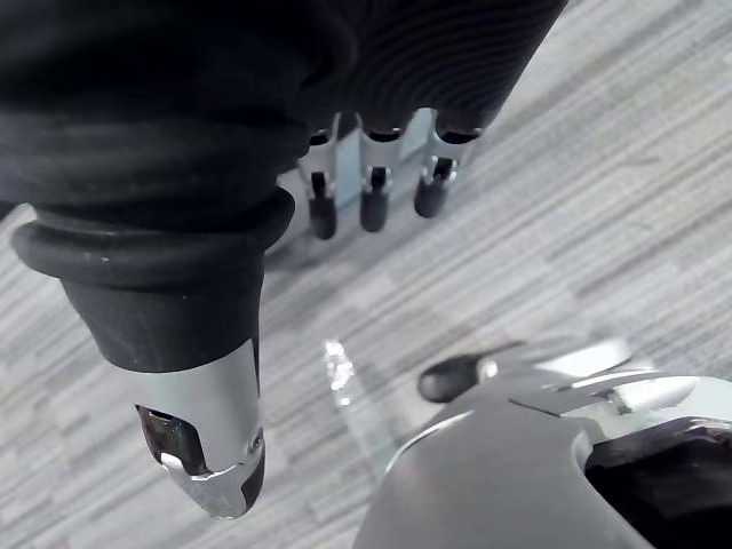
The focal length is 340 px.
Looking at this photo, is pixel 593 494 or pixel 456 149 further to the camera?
pixel 456 149

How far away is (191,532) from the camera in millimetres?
625

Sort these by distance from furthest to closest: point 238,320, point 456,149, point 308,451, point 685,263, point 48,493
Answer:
point 48,493, point 308,451, point 685,263, point 456,149, point 238,320

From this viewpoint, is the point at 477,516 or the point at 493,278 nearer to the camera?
the point at 477,516

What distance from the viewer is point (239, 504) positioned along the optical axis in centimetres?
7.2

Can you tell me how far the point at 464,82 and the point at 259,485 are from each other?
4.03 inches

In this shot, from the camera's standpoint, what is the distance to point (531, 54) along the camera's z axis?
0.076m

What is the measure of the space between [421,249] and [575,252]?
224mm

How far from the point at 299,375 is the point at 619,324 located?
495 millimetres

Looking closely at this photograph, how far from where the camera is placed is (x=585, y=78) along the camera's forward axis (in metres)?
0.531

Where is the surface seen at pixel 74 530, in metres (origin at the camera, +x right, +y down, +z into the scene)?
(-0.594, 0.511, 0.709)

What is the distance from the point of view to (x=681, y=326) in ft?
1.498

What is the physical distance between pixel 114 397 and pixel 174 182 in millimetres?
876

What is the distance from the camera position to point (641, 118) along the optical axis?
501 millimetres

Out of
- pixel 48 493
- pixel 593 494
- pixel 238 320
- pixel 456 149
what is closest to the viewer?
pixel 238 320

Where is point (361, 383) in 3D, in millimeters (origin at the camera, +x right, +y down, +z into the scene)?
(10, 158, 568)

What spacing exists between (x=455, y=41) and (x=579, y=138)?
58.7 centimetres

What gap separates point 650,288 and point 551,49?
1.334 feet

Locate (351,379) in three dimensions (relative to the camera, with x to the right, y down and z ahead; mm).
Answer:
(-7, 152, 575)

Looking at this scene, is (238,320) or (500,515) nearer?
(238,320)

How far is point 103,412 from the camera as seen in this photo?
2.401 ft

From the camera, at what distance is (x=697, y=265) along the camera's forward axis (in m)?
0.459

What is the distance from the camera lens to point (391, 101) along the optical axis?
8.0 cm
